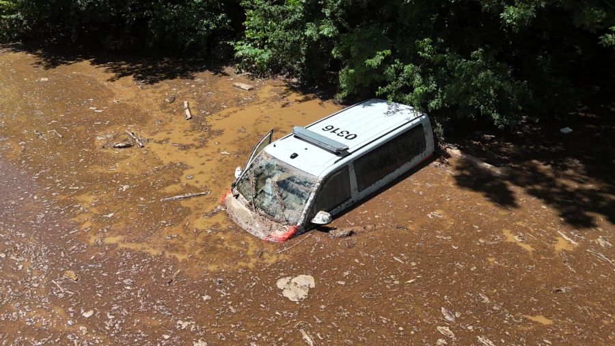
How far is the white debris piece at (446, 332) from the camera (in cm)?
569.5
